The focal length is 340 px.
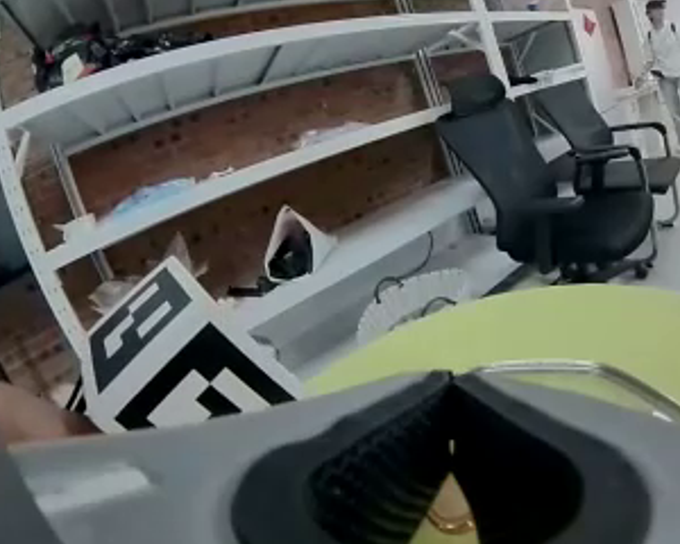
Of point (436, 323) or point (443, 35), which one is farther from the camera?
point (443, 35)

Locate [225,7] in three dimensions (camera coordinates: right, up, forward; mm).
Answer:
(-647, 1230, 1420)

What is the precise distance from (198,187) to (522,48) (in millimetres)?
2516

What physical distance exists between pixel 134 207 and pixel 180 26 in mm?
1049

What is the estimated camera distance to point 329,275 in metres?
1.265

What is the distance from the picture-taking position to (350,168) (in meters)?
1.896

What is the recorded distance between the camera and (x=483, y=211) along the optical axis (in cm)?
218.5

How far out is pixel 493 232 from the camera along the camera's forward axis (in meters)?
2.035

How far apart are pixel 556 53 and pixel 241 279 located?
2.581 metres

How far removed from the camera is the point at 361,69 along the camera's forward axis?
1792 mm

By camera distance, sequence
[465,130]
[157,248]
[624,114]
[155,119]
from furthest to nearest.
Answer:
[624,114] > [157,248] > [155,119] > [465,130]

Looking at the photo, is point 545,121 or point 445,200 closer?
point 445,200

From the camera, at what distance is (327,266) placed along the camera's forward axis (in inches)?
50.53

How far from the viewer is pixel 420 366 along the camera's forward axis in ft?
1.314

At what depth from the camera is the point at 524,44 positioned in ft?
6.529

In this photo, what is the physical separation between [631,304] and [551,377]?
136mm

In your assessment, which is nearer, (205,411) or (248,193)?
(205,411)

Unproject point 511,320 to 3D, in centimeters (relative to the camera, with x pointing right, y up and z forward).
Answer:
(20.4, -6.7, 38.9)

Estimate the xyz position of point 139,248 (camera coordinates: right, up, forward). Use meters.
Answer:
(-0.939, 0.080, 1.610)

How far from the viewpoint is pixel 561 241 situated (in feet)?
3.251

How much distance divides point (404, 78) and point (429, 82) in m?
0.162

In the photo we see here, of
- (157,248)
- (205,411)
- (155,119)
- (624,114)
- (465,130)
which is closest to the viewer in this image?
(205,411)

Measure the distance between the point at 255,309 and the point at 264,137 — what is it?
94.4cm
